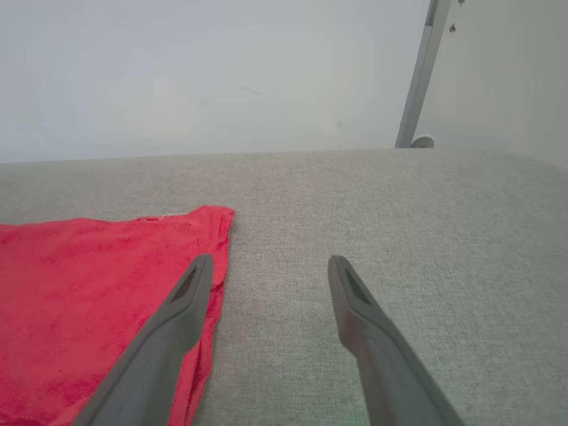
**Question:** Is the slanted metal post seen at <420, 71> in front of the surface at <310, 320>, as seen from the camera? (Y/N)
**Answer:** N.

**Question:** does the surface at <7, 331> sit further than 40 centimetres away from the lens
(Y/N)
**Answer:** N.

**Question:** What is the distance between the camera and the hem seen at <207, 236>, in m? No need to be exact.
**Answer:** About 0.22 metres.

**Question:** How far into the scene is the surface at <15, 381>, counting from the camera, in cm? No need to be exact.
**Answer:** About 14 centimetres.

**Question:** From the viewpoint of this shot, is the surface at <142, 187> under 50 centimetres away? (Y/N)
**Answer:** Y.

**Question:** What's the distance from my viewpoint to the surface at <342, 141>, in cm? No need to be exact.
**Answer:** About 53 centimetres.

